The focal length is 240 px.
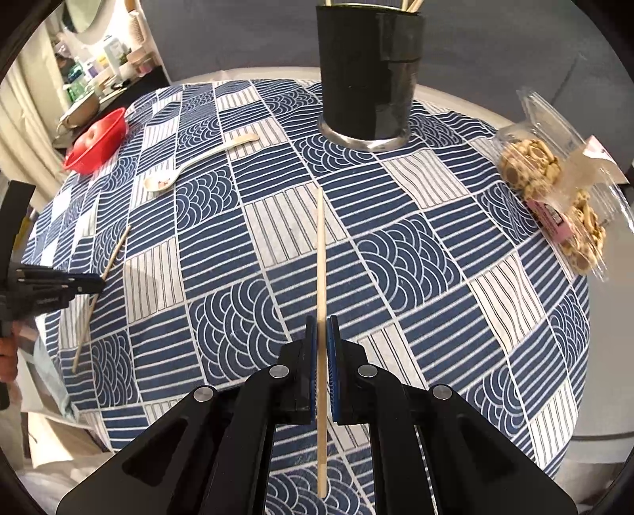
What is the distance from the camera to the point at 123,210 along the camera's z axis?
0.244 metres

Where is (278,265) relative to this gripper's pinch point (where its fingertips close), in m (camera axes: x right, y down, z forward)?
(-0.031, -0.035, 0.064)

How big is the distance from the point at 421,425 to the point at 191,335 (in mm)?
173

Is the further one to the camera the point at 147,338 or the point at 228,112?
the point at 228,112

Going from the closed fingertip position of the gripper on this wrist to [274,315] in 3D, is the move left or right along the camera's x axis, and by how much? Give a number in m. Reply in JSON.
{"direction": "left", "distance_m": 0.032}

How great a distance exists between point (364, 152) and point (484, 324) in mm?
210

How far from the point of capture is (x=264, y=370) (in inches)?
3.13

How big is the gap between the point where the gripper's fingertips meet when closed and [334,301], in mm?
51

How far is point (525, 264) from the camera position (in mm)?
176

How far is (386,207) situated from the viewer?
0.693 feet

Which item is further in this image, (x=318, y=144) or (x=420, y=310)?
(x=318, y=144)

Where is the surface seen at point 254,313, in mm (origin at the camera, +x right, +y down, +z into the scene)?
(-47, 38, 177)

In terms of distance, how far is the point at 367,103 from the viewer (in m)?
0.199

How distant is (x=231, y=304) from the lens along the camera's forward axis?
0.182 m

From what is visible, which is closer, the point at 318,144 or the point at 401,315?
the point at 401,315

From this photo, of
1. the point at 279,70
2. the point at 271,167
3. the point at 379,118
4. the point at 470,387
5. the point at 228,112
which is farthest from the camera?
the point at 279,70

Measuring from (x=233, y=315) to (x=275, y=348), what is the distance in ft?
0.138

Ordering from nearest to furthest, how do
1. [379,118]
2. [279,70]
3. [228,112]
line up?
[379,118] < [228,112] < [279,70]

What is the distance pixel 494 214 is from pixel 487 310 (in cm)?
10.7

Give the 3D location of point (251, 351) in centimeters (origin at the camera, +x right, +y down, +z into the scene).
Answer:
(-4.7, 6.4, 16.5)

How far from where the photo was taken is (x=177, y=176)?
0.245 metres

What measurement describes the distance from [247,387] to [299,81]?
0.459 m

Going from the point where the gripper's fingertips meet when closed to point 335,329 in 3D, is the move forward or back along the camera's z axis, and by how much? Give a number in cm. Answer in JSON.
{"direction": "back", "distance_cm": 2.0}

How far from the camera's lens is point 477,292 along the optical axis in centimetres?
17.0

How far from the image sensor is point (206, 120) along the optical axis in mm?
310

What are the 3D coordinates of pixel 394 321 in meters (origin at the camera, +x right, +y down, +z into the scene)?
(0.056, 0.043, 0.168)

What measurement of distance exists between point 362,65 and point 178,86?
537 mm
